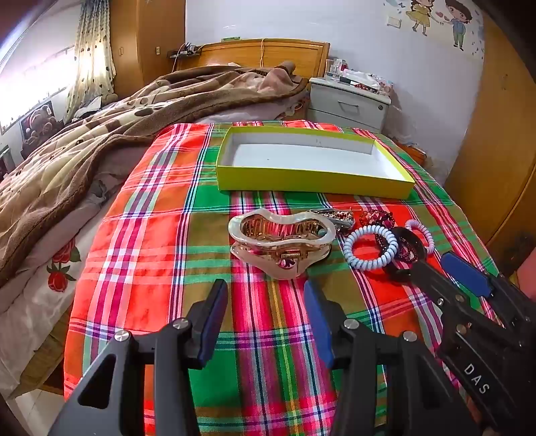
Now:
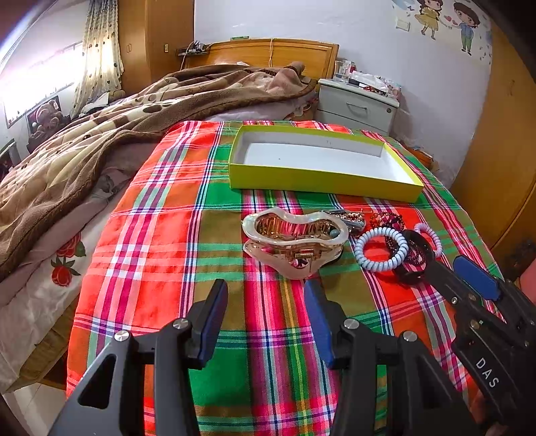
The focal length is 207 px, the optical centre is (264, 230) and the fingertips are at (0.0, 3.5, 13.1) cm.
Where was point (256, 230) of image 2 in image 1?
[241, 232]
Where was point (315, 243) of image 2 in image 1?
[301, 244]
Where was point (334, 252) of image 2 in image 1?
[322, 252]
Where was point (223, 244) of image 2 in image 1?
[211, 246]
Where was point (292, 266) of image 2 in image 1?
[279, 266]
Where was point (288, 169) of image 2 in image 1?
[277, 169]
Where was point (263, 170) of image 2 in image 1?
[251, 171]
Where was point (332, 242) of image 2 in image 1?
[319, 242]
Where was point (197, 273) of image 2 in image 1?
[186, 275]
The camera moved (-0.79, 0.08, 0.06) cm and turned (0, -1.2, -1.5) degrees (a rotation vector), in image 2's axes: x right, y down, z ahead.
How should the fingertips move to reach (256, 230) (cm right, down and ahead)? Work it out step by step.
Match in image 1: (241, 232)
Lens distortion: too large to triangulate
Depth by eye: about 16.3 cm
Right of the camera = (x - centre x) * depth / focal length = (256 - 264) * 16.3 / 207 = -0.6 cm
Down from the camera = (y - centre y) * depth / focal length = (230 - 230) * 16.3 / 207 = 0.0 cm
From the fingertips = (right, down, depth) - fingertips = (-0.6, 0.0, 16.3) - (0.0, 3.5, 13.1) = (-0.6, -3.5, 3.2) cm
Between the fingers? no
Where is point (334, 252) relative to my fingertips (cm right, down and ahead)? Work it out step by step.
Match in image 1: (322, 252)
Lens distortion: small
With the camera's turn undone = (322, 252) rotated by (0, 1.2, 1.5) degrees = (326, 254)
Parallax in x = 326 - 334 = -8 px, too small to triangulate
Depth by eye: about 17.5 cm
Right of the camera: about 6.2 cm
Down from the camera: about 2.0 cm
From the fingertips = (right, down, depth) - fingertips = (6.2, 2.0, 17.5) - (0.0, 3.5, 13.1) = (6.2, -1.5, 4.4) cm
Between the fingers? no
